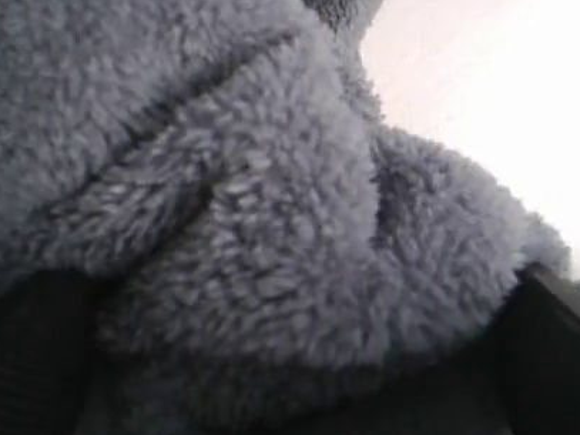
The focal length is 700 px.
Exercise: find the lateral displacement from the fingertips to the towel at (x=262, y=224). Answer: It's 0.5 centimeters to the left.
